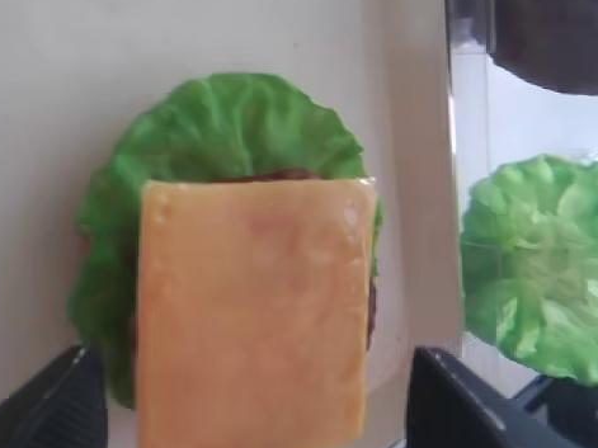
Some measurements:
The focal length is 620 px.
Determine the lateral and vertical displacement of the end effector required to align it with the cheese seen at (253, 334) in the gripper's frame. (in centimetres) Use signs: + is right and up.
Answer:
-0.1, -2.2
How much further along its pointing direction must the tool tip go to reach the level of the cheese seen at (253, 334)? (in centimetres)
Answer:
5.0
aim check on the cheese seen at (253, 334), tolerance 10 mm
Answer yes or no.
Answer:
no
